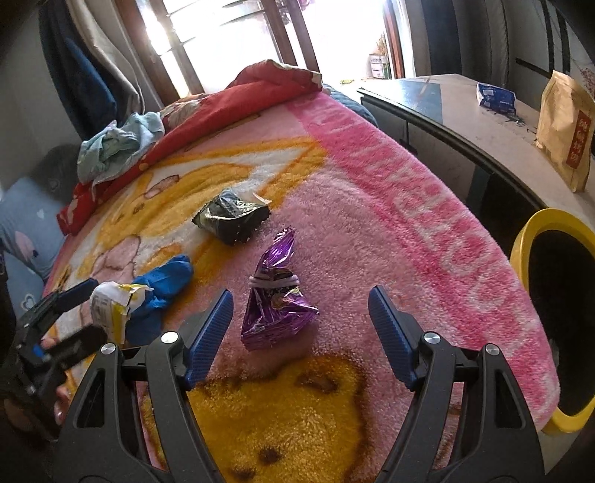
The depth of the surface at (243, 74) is 46cm.
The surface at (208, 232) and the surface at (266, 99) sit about 33cm from each other.
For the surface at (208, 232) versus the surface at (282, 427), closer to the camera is the surface at (282, 427).
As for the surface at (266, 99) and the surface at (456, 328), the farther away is the surface at (266, 99).
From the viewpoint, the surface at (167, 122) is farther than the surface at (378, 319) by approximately 36cm.
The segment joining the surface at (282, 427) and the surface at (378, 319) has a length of 8cm.
